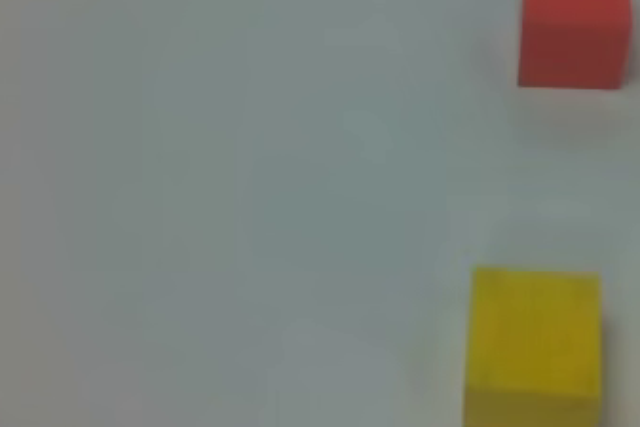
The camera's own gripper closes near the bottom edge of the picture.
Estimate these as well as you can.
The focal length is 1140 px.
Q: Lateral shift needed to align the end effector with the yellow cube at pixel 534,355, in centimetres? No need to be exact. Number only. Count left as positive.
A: -4
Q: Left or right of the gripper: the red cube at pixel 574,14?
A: right
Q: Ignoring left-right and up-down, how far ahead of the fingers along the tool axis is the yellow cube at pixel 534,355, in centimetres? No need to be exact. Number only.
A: 19
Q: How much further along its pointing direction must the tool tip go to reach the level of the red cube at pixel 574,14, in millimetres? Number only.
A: 312
